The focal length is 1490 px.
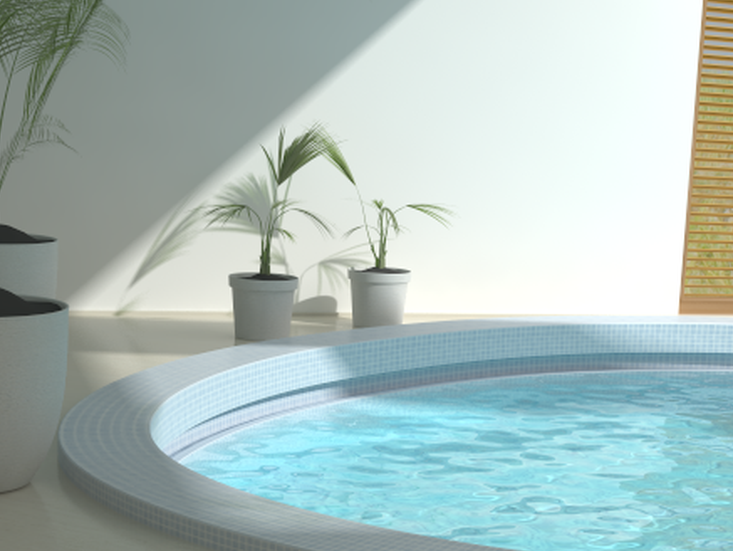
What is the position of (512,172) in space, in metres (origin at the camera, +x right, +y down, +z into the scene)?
(1.02, -0.72, 10.41)

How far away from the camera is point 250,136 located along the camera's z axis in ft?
32.5

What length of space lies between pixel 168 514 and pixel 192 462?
2.07 m

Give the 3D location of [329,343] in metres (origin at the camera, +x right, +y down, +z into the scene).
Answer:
(-0.20, 0.39, 8.50)

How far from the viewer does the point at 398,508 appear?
248 inches

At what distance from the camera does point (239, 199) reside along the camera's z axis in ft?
32.6

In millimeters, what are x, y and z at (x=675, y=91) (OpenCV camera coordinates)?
(2219, -1327, 10668)

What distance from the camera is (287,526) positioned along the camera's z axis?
15.7 feet

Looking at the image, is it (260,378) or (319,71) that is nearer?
(260,378)

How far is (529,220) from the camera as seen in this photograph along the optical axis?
10.5 metres

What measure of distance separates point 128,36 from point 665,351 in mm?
4037

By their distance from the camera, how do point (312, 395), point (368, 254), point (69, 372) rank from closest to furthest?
point (69, 372) < point (312, 395) < point (368, 254)

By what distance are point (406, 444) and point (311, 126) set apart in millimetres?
3118

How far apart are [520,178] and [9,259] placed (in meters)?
4.08

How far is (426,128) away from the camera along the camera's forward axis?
33.5ft

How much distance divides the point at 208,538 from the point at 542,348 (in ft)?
16.9

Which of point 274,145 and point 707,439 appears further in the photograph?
point 274,145

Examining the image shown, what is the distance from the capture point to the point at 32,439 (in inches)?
210

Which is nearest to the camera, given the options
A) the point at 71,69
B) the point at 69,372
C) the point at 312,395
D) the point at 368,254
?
the point at 69,372

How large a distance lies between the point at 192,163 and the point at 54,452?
4062 millimetres

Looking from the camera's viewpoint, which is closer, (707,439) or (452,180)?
(707,439)

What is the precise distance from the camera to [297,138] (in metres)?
9.45

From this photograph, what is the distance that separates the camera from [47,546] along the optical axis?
4.77 m
